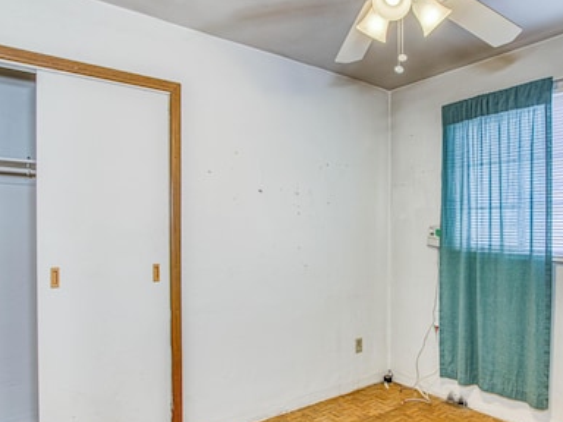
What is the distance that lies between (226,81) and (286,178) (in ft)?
2.47

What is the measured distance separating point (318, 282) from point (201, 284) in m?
0.93

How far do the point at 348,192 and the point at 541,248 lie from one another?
5.01 ft

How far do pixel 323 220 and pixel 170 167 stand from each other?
121 centimetres

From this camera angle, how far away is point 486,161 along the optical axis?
9.43 ft

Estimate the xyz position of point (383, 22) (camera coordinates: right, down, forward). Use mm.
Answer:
(430, -777, 1824)

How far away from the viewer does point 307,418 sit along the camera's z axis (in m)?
3.02

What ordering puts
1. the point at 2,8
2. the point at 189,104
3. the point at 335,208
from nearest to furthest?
the point at 2,8, the point at 189,104, the point at 335,208

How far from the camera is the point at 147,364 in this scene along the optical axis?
105 inches

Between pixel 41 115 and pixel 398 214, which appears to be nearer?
pixel 41 115

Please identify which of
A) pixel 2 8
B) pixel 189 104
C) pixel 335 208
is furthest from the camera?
pixel 335 208

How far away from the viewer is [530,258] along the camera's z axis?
102 inches

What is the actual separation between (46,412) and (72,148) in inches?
53.6

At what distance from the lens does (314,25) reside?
106 inches

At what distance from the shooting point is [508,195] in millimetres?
2723

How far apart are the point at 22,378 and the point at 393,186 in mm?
2990

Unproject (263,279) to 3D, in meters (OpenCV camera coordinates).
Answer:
(-0.11, 0.48, 3.11)

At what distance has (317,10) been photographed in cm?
251

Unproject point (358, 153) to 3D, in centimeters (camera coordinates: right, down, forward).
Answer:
(65, -48, 362)

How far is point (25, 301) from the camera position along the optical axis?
10.1ft

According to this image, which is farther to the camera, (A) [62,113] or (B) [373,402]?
(B) [373,402]

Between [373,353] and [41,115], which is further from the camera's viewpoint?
[373,353]

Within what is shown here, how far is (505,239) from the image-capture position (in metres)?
2.73
